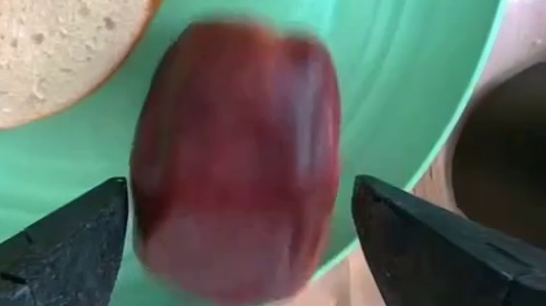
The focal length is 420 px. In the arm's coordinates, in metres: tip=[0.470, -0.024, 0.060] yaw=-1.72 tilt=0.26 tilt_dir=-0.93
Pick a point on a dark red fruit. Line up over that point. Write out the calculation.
Dark red fruit: pixel (237, 157)
Spot straight below the gripper: (256, 199)
Error right in the picture ≈ -0.007 m
Error up in the picture ≈ 0.013 m
Picture right, in the arm's axes = (cos(yaw), sin(yaw)) = (cos(-1.72), sin(-1.72)) = (-0.149, -0.989)
Picture up, in the arm's axes = (-sin(yaw), cos(yaw)) = (0.989, -0.149)
Move = error right × picture right + error up × picture up = -0.007 × (-0.149, -0.989) + 0.013 × (0.989, -0.149) = (0.014, 0.005) m
Target = tip + move = (0.470, -0.024) + (0.014, 0.005) = (0.484, -0.019) m
Distance to move = √(0.014² + 0.005²) = 0.015 m
Lined up before the move (within 0.02 m)? 0.015 < 0.02, so yes
